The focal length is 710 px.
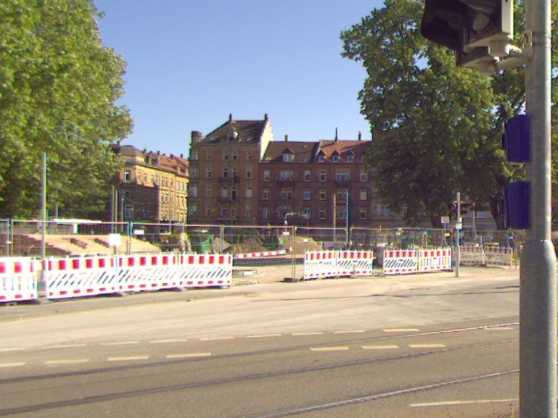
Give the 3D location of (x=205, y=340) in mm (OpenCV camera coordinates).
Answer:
(-982, 1780, 10471)

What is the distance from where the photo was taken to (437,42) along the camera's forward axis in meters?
3.21

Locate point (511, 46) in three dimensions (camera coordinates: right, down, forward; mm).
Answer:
(952, -649, 2842)

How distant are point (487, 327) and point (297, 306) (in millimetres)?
5086

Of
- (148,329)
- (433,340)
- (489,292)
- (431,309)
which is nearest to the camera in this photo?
(433,340)

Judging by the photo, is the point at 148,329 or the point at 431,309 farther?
the point at 431,309

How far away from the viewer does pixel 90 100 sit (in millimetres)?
35328

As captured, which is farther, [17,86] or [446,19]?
[17,86]

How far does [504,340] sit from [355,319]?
3233 mm

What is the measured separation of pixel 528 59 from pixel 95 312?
1355 centimetres

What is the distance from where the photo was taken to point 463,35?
9.49ft

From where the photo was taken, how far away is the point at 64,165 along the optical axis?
44.0 metres

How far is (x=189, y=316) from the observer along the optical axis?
44.5ft

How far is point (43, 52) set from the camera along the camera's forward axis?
2951cm

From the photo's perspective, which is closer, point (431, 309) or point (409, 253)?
point (431, 309)

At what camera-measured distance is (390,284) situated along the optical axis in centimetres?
2224

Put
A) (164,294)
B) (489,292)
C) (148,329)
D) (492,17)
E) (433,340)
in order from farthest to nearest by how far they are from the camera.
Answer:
1. (164,294)
2. (489,292)
3. (148,329)
4. (433,340)
5. (492,17)

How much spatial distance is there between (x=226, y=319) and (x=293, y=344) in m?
3.40

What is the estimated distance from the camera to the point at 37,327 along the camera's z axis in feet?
42.1

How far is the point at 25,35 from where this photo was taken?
98.8 feet

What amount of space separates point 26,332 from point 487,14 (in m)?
10.9

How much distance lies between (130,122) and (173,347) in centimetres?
3892

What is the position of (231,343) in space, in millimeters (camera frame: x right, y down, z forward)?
(-607, 1764, 10033)
